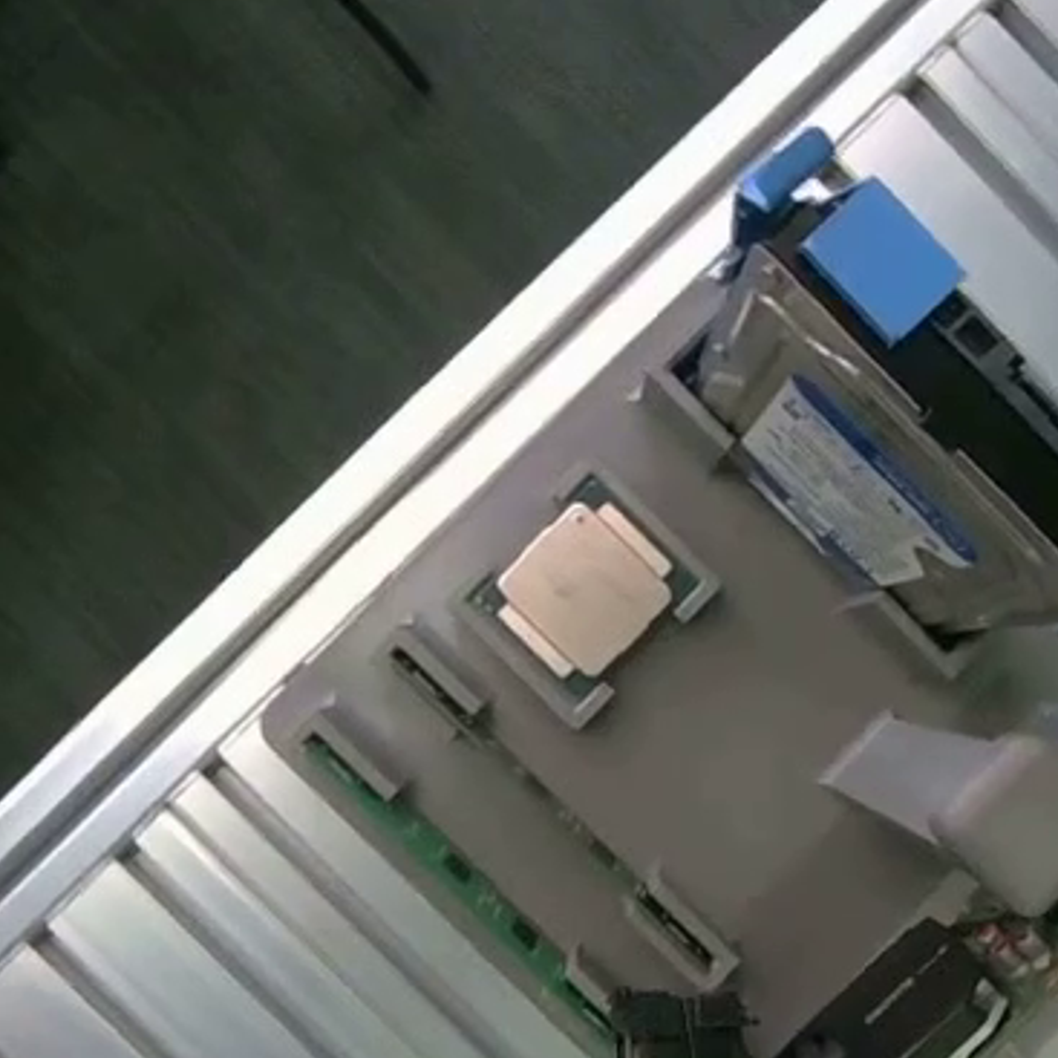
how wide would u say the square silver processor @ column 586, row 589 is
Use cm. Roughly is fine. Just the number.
5
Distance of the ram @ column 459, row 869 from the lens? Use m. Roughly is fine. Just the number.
0.35
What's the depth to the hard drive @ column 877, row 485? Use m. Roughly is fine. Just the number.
0.26
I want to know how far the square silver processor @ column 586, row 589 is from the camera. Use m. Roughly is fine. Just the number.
0.35
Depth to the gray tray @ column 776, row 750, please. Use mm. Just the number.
366
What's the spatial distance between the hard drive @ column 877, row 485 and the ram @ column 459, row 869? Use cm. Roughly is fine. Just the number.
18
